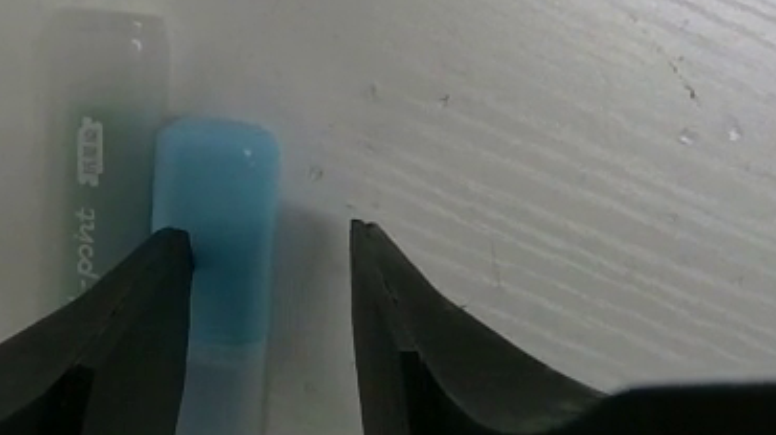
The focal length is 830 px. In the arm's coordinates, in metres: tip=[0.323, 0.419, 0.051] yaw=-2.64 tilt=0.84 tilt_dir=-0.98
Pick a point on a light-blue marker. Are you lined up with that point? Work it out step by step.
Light-blue marker: at (218, 166)
Where the gripper would land if lowered vertically: (274, 236)
Offset right in the picture ~ -0.011 m
Offset up in the picture ~ 0.014 m
Picture right, in the arm's axes = (cos(yaw), sin(yaw)) = (cos(-2.64), sin(-2.64)) = (-0.877, -0.481)
Picture up, in the arm's axes = (-sin(yaw), cos(yaw)) = (0.481, -0.877)
Move = offset right * picture right + offset up * picture up = -0.011 * (-0.877, -0.481) + 0.014 * (0.481, -0.877) = (0.016, -0.007) m
Target = tip + move = (0.323, 0.419) + (0.016, -0.007) = (0.339, 0.412) m
Distance to move = sqrt(0.016**2 + (-0.007)**2) = 0.017 m
Lined up (within 0.02 m)? 0.017 < 0.02, so yes
